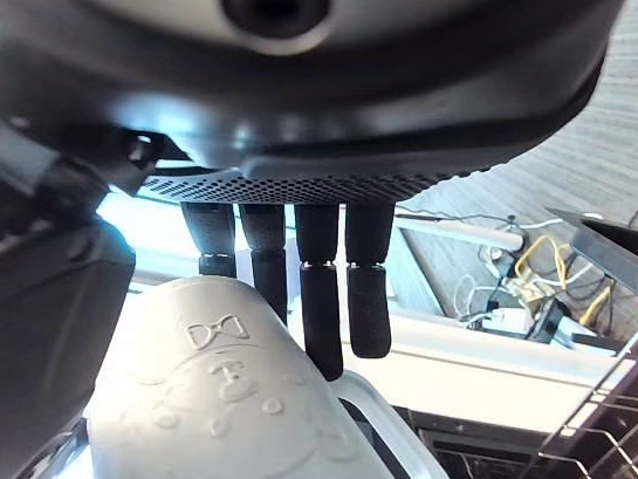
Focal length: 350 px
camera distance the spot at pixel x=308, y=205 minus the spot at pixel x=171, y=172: 4.2 cm
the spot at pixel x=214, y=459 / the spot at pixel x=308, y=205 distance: 8.0 cm
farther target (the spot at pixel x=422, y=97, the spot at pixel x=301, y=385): The spot at pixel x=301, y=385
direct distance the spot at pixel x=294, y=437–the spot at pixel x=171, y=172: 6.4 cm
